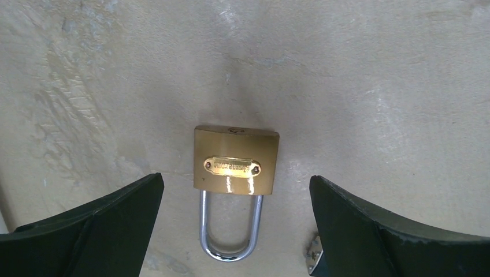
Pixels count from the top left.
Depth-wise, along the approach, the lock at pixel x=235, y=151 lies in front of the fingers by 2.3 centimetres.
